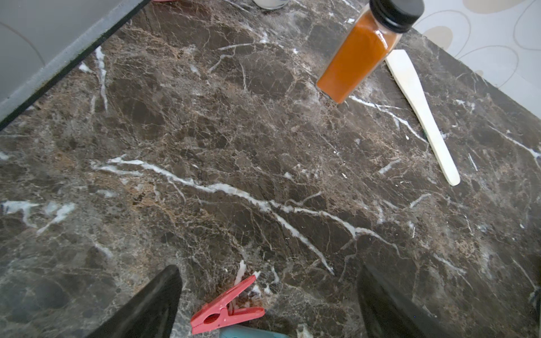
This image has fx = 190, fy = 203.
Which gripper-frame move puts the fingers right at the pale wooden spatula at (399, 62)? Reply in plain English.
From the current fingertip position, the pale wooden spatula at (399, 62) is reached by moving 20.6 centimeters to the right, 9.2 centimeters up and 27.2 centimeters forward.
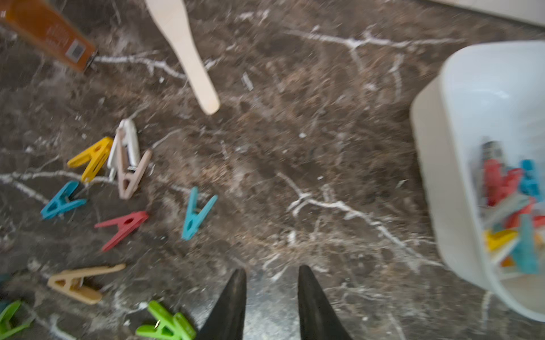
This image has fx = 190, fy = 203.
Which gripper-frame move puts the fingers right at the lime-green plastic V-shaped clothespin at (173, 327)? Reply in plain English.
From the current fingertip position, the lime-green plastic V-shaped clothespin at (173, 327) is reached by moving 10.6 centimeters to the left, 14.5 centimeters down and 4.8 centimeters forward.
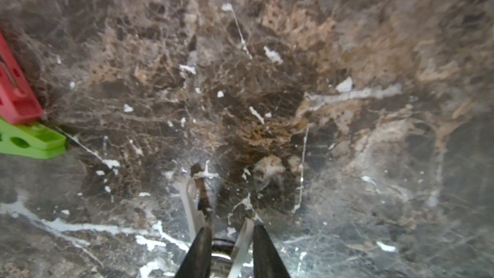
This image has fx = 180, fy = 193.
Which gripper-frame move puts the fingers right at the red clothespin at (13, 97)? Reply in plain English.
From the current fingertip position, the red clothespin at (13, 97) is reached by moving 11.5 centimeters to the left, 6.0 centimeters up and 3.0 centimeters forward.
